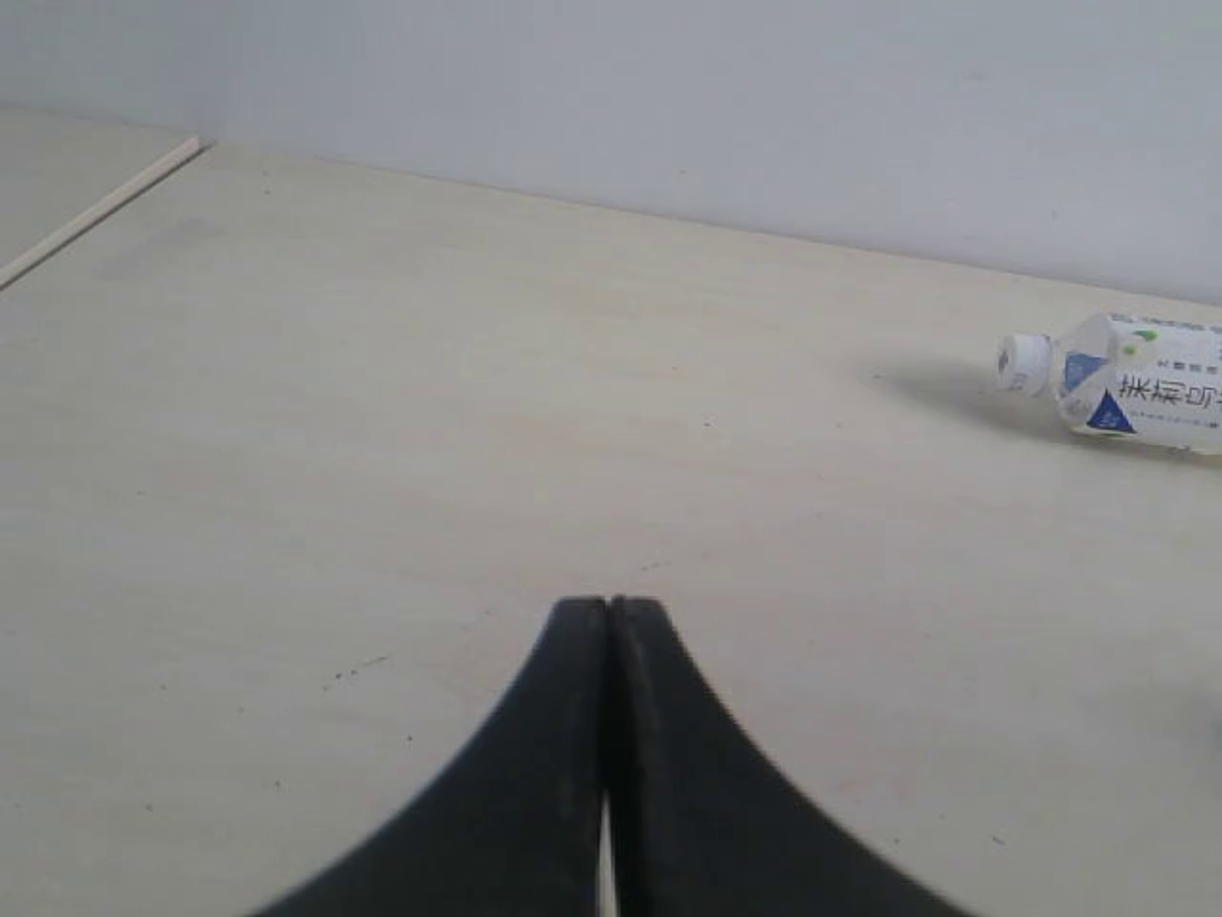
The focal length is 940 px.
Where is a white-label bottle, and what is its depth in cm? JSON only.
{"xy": [1127, 383], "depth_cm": 45.8}
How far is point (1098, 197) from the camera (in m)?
0.630
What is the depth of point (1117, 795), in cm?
31.8
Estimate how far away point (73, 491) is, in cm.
38.6
